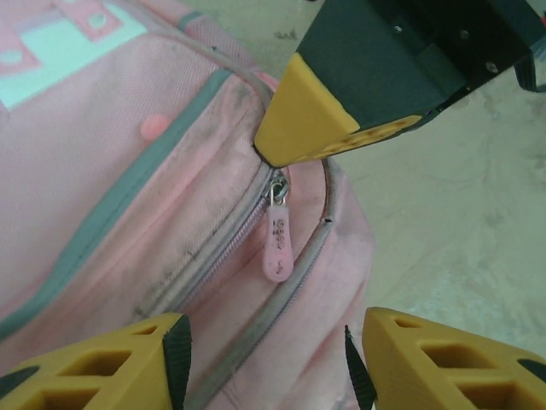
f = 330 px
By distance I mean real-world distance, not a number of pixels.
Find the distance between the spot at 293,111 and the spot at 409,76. Close to 1.6 in.
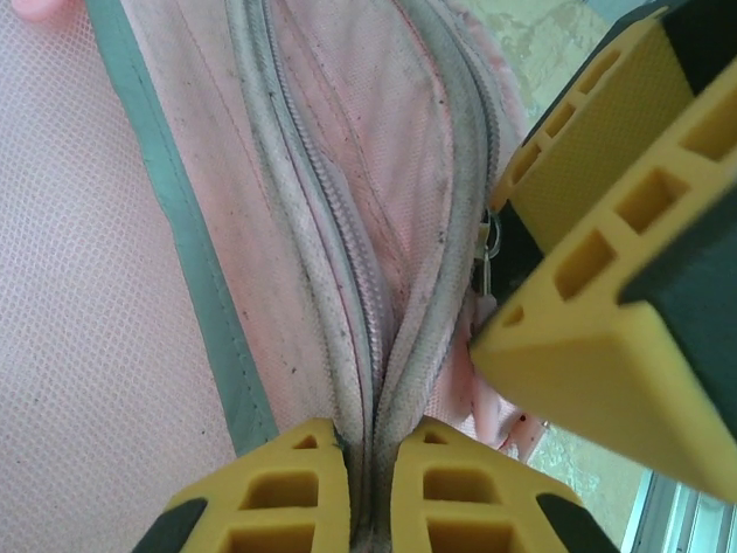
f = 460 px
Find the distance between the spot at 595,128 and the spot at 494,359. Close to 2.1 in.
